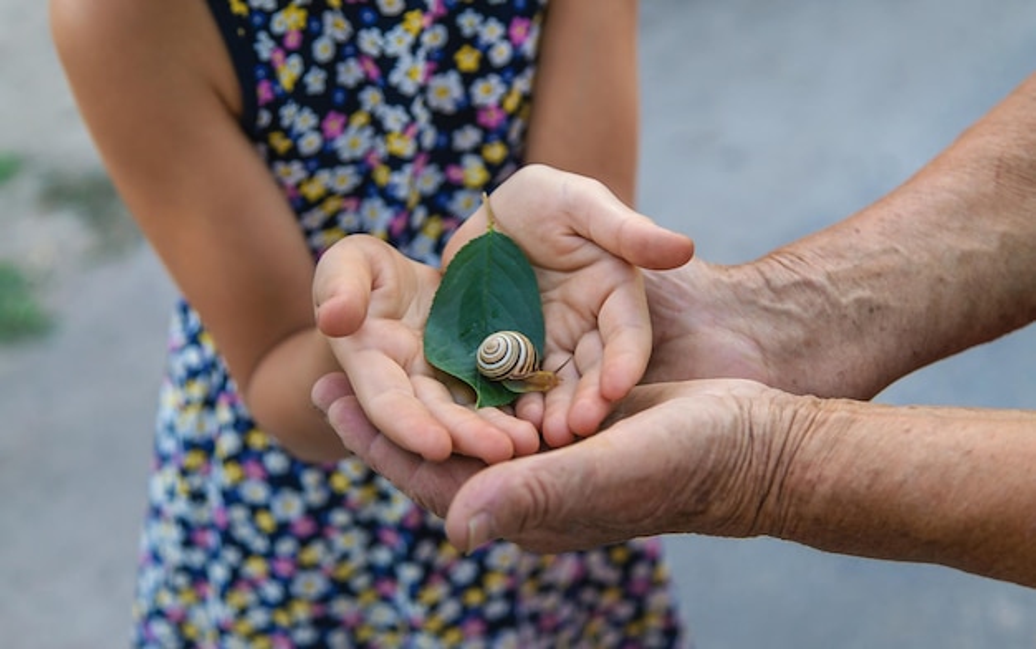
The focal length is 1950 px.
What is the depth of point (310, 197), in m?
0.758
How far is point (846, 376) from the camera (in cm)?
74.3
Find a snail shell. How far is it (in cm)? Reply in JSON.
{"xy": [507, 356], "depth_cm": 65.6}
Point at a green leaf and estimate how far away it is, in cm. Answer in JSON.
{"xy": [482, 310], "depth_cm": 69.6}
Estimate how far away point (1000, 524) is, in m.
0.608
